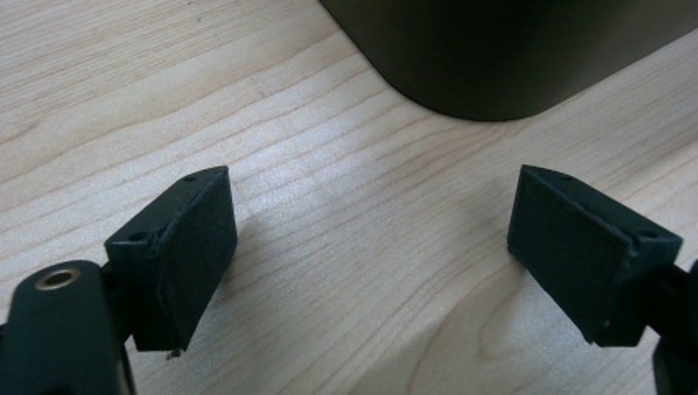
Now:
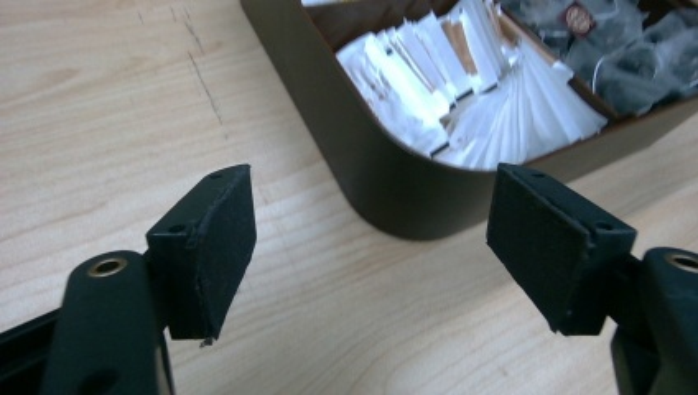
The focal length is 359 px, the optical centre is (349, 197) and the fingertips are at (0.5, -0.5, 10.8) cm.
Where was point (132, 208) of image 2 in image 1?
[74, 127]
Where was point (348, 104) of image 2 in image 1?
out of view
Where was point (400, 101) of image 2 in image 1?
out of view
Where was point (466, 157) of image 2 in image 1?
out of view
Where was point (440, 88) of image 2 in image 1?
out of view
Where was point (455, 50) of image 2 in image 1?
out of view
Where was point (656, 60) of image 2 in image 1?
out of view
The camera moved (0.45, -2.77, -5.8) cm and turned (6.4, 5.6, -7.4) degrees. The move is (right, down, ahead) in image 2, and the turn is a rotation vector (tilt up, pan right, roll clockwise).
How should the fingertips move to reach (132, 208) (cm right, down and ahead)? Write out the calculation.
Match in image 1: (74, 127)
Lens distortion: small
Corrected for the turn = (74, 127) rotated by (-6.4, -5.6, 7.4) degrees = (31, 125)
Parallax in x = 31 - 132 = -101 px
Pixels from centre = 31 - 349 = -318 px
Depth = (focal length * move right - pixels from centre * move ahead) / parallax = (359 * 0.45 - (-318) * (-5.8)) / (-101) = (161.55 - 1844.4) / (-101) = -1682.85 / (-101) = 16.7 cm
Right of the camera = (x - centre x) * depth / focal length = (132 - 349) * 16.7 / 359 = -10.1 cm
Down from the camera = (y - centre y) * depth / focal length = (208 - 197) * 16.7 / 359 = 0.5 cm
Offset = (right, down, depth) - fingertips = (-10.1, 0.5, 16.7) - (0.5, -0.5, 10.8) = (-10.6, 1.0, 5.9) cm
Would the fingertips close on that exact spot? no
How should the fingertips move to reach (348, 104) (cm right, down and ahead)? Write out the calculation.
Match in image 1: out of view, so can't triangulate
Depth by eye ~ 14.7 cm
Right of the camera = (x - centre x) * depth / focal length = (348 - 349) * 14.7 / 359 = 0.0 cm
Down from the camera = (y - centre y) * depth / focal length = (104 - 197) * 14.7 / 359 = -3.8 cm
Offset = (right, down, depth) - fingertips = (0.0, -3.8, 14.7) - (0.5, -0.5, 10.8) = (-0.5, -3.3, 3.9) cm
Would the fingertips close on that exact spot? no
